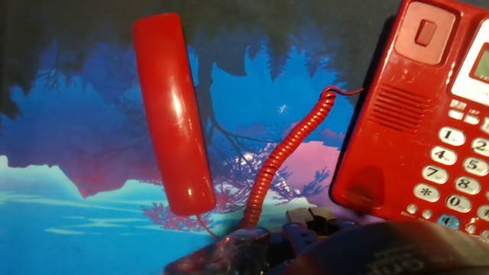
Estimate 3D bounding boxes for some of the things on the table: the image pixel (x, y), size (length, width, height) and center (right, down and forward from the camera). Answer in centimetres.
1. red telephone handset: [170, 106]; [19.1, 4.8, 3.8]; [-6.6, -2.1, 33.9] cm

